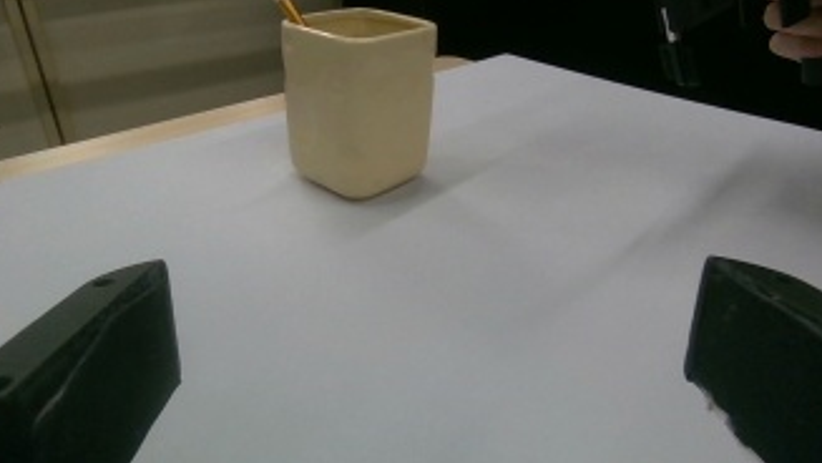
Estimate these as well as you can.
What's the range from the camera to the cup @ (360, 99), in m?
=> It's roughly 0.334 metres from the lens.
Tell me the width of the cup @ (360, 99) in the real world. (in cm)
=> Approximately 9.7 centimetres.
